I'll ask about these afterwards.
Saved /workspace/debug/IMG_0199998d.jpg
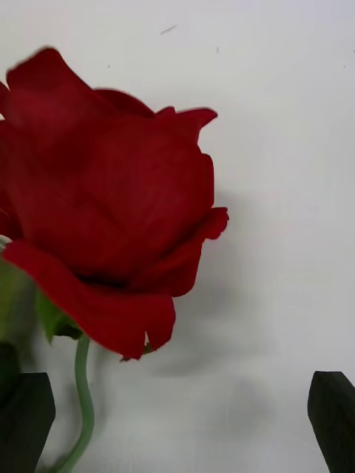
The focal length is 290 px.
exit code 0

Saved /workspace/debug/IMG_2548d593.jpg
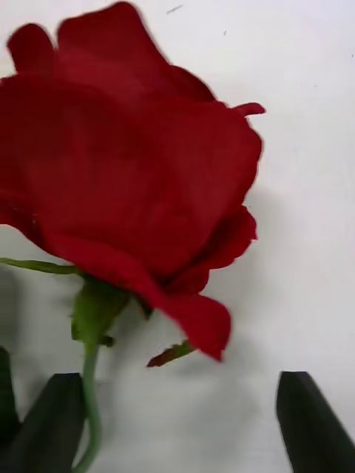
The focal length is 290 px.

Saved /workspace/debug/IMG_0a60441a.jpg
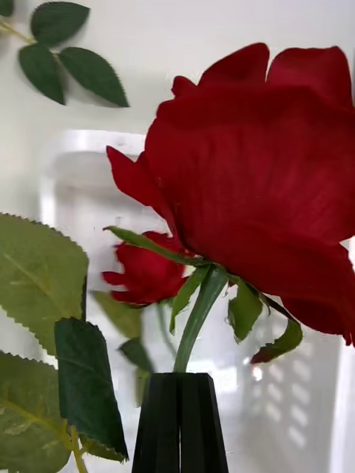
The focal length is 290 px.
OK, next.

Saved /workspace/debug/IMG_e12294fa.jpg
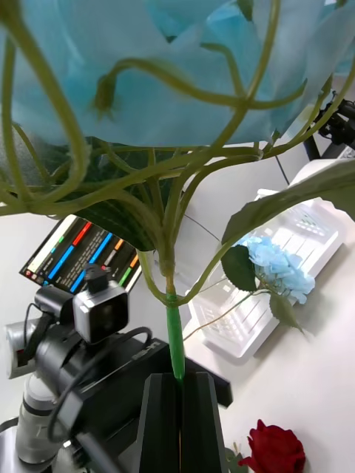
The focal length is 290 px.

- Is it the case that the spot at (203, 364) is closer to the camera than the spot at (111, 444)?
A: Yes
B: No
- B
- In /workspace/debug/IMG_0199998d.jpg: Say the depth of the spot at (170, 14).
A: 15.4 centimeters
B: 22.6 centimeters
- A
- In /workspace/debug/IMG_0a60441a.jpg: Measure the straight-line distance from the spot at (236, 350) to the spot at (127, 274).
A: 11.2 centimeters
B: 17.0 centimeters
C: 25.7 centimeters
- B
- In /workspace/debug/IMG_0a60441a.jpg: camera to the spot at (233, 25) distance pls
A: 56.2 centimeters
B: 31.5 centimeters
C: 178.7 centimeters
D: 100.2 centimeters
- B
